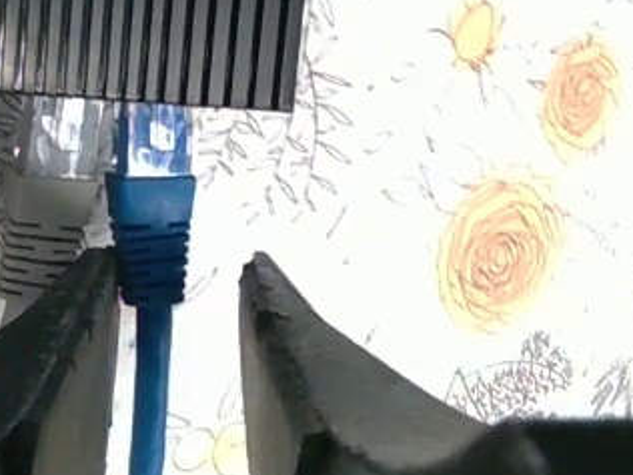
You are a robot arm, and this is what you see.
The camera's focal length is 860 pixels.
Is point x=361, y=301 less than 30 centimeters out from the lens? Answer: Yes
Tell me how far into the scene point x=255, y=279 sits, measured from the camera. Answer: 12.8 centimeters
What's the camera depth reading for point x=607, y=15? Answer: 21.3 centimeters
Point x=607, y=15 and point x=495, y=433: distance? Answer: 19.7 centimeters
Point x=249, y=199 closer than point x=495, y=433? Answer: No
